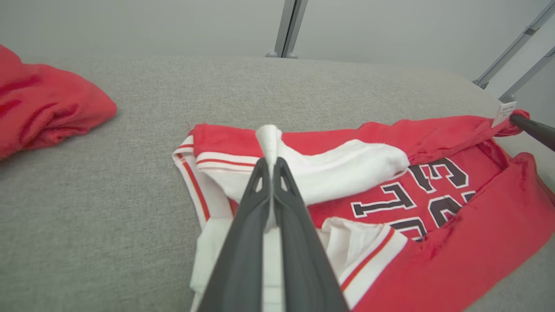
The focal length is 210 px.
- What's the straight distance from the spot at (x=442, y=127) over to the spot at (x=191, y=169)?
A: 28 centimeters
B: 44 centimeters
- A
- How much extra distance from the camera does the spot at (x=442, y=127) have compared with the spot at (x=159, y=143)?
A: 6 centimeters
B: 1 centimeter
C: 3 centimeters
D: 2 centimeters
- A
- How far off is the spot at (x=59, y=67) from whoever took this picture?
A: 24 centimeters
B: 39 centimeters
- A
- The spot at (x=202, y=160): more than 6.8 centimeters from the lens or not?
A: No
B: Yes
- B
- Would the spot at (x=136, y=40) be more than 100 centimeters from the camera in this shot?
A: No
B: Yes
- A
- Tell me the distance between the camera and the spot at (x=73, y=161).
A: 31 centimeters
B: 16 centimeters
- B
